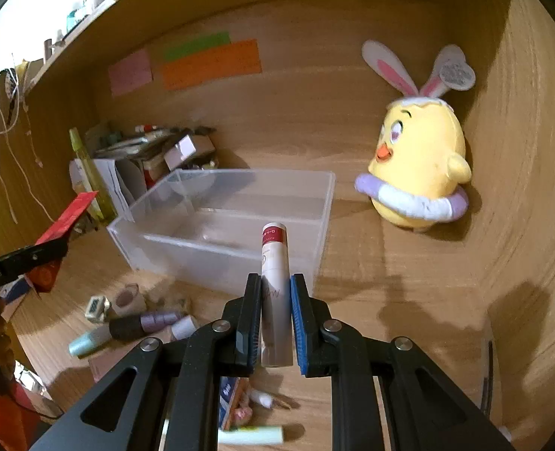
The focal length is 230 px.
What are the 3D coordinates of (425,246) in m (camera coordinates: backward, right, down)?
(-0.261, 0.196, 0.028)

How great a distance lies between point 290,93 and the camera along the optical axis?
13.51 inches

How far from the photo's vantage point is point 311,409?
0.452 feet

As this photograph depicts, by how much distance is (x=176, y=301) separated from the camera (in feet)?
0.746

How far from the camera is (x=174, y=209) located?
0.352 meters

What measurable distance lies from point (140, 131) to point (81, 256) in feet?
0.991

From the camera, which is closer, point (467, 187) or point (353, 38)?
point (467, 187)

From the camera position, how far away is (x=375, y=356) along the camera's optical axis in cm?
6.7

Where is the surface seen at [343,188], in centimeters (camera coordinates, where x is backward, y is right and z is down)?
(-39.4, 11.6, -6.4)

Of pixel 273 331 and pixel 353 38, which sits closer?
pixel 273 331

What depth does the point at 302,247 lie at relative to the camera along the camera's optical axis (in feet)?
0.953

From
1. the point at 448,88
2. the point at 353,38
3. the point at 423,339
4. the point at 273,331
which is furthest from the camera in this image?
the point at 353,38

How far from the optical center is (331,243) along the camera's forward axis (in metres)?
0.292

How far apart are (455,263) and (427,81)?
0.249 m

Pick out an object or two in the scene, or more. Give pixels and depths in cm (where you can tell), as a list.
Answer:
- red cap (274, 235): 13.9 cm
- clear plastic bin (315, 215)
- chick plush (420, 163): 21.5 cm

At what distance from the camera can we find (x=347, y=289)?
231 millimetres

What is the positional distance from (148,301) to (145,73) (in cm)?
45.1

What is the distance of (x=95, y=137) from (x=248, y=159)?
1.263ft
